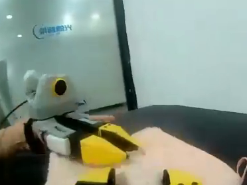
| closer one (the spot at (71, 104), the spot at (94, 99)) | spot at (71, 104) |
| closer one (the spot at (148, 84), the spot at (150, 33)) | spot at (150, 33) |
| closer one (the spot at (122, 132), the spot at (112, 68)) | spot at (122, 132) |
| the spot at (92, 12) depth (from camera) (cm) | 80.4 |
